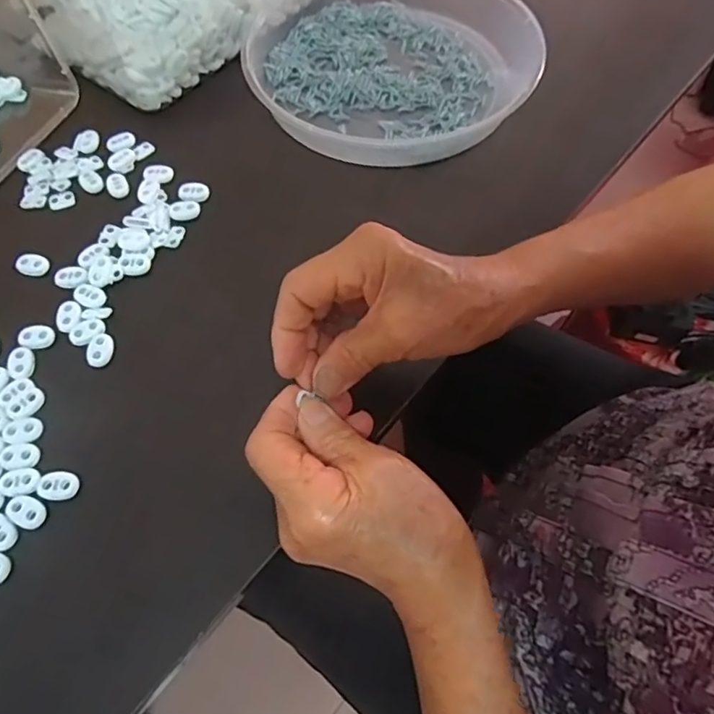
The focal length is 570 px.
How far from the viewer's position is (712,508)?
0.879 ft

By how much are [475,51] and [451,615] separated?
1.504 feet

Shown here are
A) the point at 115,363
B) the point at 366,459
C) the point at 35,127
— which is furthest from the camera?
the point at 35,127

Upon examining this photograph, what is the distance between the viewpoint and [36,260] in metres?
0.381

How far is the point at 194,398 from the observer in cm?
38.7

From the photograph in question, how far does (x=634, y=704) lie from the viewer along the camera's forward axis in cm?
25.2

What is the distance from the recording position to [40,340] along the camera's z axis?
13.83 inches

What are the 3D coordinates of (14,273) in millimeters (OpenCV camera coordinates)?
(-240, -58, 379)

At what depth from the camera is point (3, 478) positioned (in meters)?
0.308

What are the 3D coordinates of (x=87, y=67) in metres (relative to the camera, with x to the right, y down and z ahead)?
(-0.231, -0.248, 0.466)

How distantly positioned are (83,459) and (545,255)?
0.283 m

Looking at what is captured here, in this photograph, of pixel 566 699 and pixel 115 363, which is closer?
pixel 566 699

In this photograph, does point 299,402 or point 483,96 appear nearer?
point 299,402

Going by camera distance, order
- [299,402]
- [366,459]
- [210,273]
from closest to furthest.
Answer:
[366,459], [299,402], [210,273]

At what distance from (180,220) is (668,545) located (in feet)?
1.157

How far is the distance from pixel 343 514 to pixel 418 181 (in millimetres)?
291

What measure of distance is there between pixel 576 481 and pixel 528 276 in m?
0.159

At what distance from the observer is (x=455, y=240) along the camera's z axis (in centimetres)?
44.8

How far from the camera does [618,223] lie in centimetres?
30.2

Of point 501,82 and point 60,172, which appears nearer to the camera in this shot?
point 60,172

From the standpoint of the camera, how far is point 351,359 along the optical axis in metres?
0.277

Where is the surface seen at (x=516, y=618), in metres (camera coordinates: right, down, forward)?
(0.092, 0.153, 0.346)

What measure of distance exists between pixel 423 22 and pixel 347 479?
454mm
